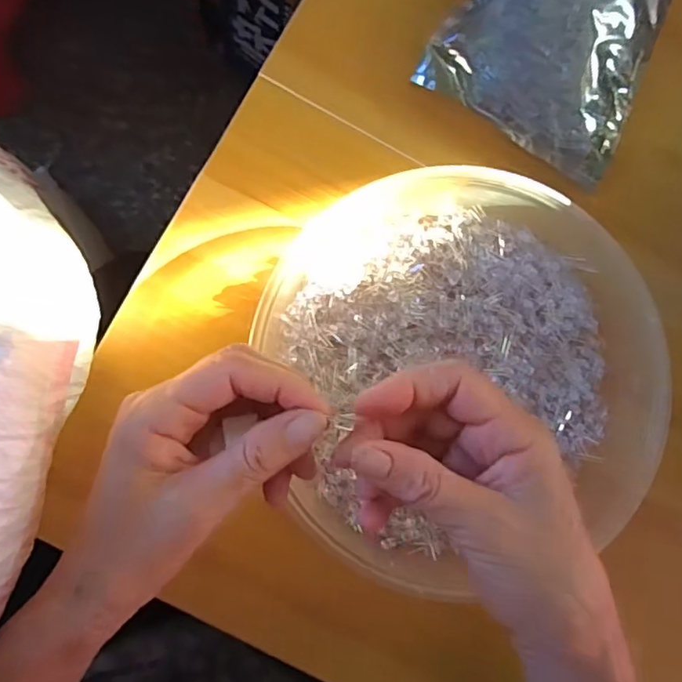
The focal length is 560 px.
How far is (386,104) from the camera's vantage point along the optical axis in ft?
1.15

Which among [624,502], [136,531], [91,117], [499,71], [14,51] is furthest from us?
[91,117]

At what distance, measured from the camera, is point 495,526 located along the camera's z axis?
0.22 metres

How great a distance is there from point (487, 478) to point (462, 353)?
0.12 m

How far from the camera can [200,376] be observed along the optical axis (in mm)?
225

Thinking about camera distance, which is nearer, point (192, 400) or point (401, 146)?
point (192, 400)

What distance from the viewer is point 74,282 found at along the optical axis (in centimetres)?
29.0

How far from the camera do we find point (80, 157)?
0.86 metres

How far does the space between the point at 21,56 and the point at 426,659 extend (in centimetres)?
84.5

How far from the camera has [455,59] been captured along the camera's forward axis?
0.34 meters

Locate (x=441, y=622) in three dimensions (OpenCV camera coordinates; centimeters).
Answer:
(5.6, 15.6, 31.1)

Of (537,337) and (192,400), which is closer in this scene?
(192,400)

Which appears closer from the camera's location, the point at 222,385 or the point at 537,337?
the point at 222,385

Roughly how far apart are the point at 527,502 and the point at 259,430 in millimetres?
110

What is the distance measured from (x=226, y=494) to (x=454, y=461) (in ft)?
0.33

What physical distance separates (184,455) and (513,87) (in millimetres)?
287

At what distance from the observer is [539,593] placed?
0.697 ft

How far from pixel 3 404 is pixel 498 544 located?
191mm

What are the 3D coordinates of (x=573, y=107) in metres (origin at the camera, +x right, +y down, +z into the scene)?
(0.144, -0.145, 0.348)

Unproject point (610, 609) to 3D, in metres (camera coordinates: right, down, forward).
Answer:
(0.108, 0.108, 0.225)

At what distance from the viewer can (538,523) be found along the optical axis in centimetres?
21.9

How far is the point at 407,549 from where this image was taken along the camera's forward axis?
314 mm

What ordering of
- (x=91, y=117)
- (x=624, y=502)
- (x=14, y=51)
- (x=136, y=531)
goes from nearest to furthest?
(x=136, y=531) → (x=624, y=502) → (x=14, y=51) → (x=91, y=117)
